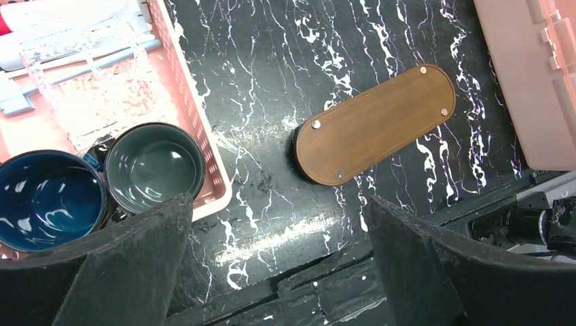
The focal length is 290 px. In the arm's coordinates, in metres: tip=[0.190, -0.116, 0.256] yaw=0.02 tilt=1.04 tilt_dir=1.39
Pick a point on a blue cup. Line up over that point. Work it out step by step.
Blue cup: at (47, 197)
Spot straight below the gripper: (230, 202)
Error right in the image ≈ -0.183 m
Error up in the image ≈ 0.004 m
Image right, in the arm's axes = (cos(yaw), sin(yaw)) = (cos(0.02), sin(0.02)) = (1.000, 0.020)
Image up, in the arm's axes = (-sin(yaw), cos(yaw)) = (-0.020, 1.000)
Move = error right × image right + error up × image up = -0.183 × (1.000, 0.020) + 0.004 × (-0.020, 1.000) = (-0.183, 0.000) m
Target = tip + move = (0.190, -0.116) + (-0.183, 0.000) = (0.007, -0.116) m
Length of the move = √((-0.183)² + 0.000²) = 0.183 m
Lined up before the move (within 0.02 m)? 0.183 ≥ 0.02, so no
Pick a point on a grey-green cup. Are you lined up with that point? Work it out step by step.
Grey-green cup: at (155, 167)
Spot straight below the gripper: (230, 202)
Error right in the image ≈ -0.077 m
Error up in the image ≈ 0.037 m
Image right, in the arm's axes = (cos(yaw), sin(yaw)) = (cos(0.02), sin(0.02)) = (1.000, 0.020)
Image up, in the arm's axes = (-sin(yaw), cos(yaw)) = (-0.020, 1.000)
Move = error right × image right + error up × image up = -0.077 × (1.000, 0.020) + 0.037 × (-0.020, 1.000) = (-0.078, 0.035) m
Target = tip + move = (0.190, -0.116) + (-0.078, 0.035) = (0.112, -0.081) m
Length of the move = √((-0.078)² + 0.035²) = 0.085 m
Lined up (within 0.02 m)? 0.085 ≥ 0.02, so no
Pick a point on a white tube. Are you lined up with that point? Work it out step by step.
White tube: at (68, 14)
Spot straight below the gripper: (230, 202)
Error right in the image ≈ -0.176 m
Error up in the image ≈ 0.203 m
Image right, in the arm's axes = (cos(yaw), sin(yaw)) = (cos(0.02), sin(0.02)) = (1.000, 0.020)
Image up, in the arm's axes = (-sin(yaw), cos(yaw)) = (-0.020, 1.000)
Move = error right × image right + error up × image up = -0.176 × (1.000, 0.020) + 0.203 × (-0.020, 1.000) = (-0.180, 0.199) m
Target = tip + move = (0.190, -0.116) + (-0.180, 0.199) = (0.010, 0.083) m
Length of the move = √((-0.180)² + 0.199²) = 0.268 m
Lined up (within 0.02 m)? 0.268 ≥ 0.02, so no
